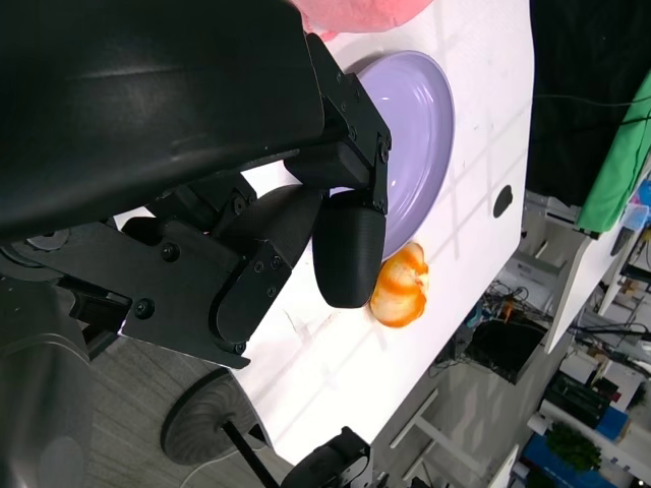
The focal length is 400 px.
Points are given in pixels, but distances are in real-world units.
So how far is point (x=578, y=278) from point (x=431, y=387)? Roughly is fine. 2.0 meters
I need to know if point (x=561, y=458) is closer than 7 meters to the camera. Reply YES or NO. YES
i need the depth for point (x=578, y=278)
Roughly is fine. 1.2 meters
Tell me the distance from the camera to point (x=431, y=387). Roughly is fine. 3.0 meters
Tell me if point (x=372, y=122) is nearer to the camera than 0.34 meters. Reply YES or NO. YES
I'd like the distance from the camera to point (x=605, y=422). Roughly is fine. 5.1 meters
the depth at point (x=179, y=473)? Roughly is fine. 1.5 meters
